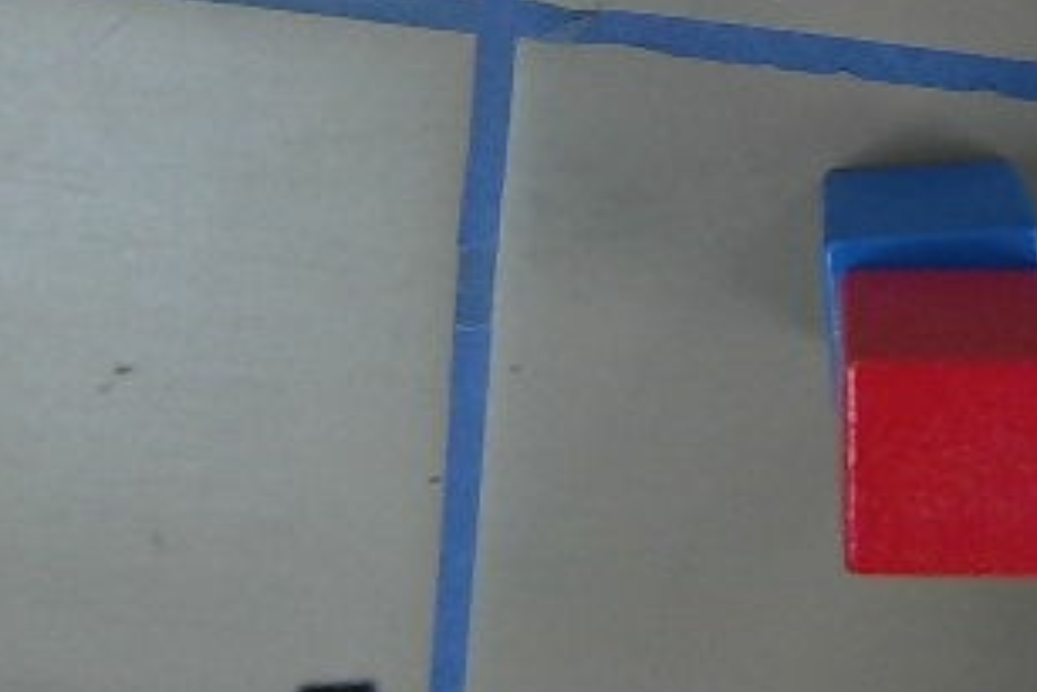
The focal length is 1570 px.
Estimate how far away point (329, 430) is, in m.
0.420
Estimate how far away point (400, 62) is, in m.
0.389
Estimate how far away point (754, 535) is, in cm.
42.5
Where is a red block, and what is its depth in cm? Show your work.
Location: (971, 389)
Endpoints: (969, 271), (969, 575)
Span in pixels = 575 - 271 = 304 px
True span: about 6.4 cm
Depth = focal length * true span / span in pixels = 1570 * 6.4 / 304 = 33.1 cm
